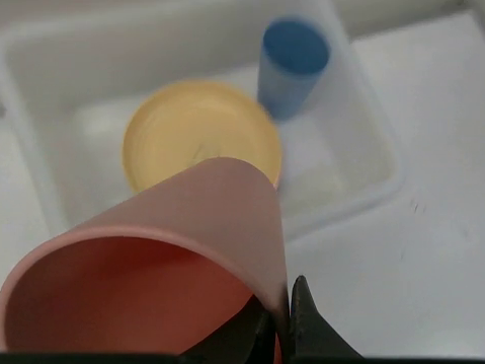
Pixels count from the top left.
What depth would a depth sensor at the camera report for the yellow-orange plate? 20.6 inches
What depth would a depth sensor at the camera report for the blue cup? 20.3 inches
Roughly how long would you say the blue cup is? 4.5 inches
